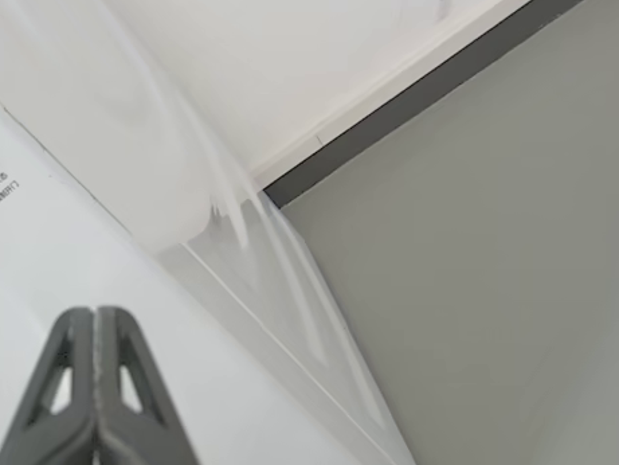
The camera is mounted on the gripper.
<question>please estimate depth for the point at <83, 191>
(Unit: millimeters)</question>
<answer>297 mm</answer>
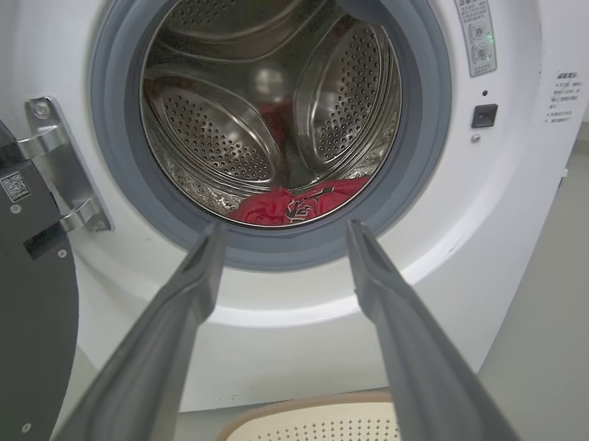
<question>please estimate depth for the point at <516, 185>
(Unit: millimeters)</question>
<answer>320 mm</answer>
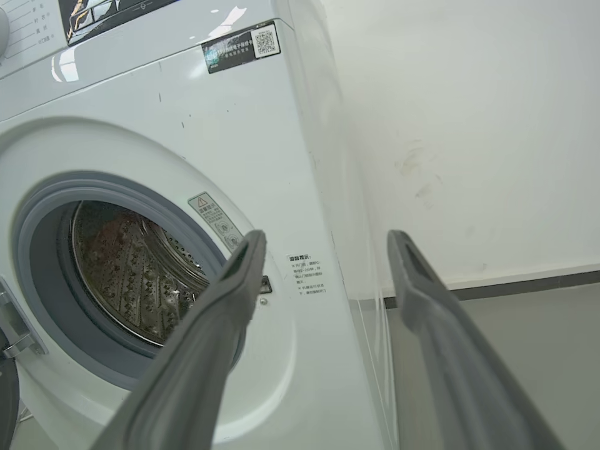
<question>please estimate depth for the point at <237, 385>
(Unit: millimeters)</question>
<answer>439 mm</answer>
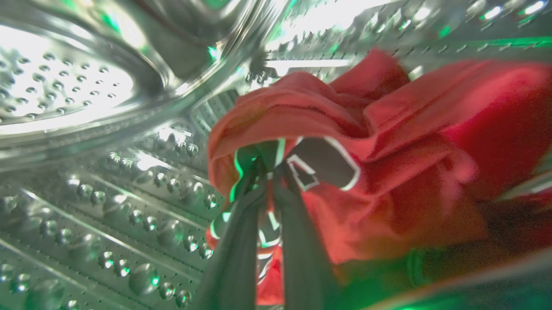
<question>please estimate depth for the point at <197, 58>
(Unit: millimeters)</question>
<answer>267 mm</answer>
